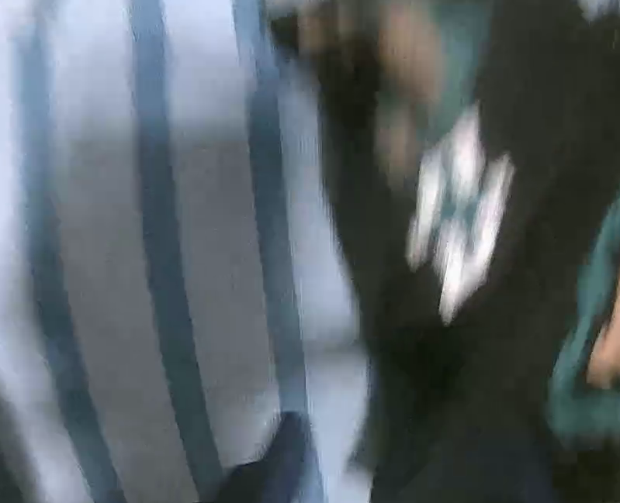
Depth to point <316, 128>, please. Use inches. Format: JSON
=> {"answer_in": 7.4}
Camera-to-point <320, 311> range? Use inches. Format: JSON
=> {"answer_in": 7.4}
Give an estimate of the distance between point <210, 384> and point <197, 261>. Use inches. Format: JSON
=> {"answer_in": 1.8}
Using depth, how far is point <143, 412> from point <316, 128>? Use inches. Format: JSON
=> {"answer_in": 5.0}
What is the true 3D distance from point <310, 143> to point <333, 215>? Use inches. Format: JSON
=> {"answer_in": 1.2}
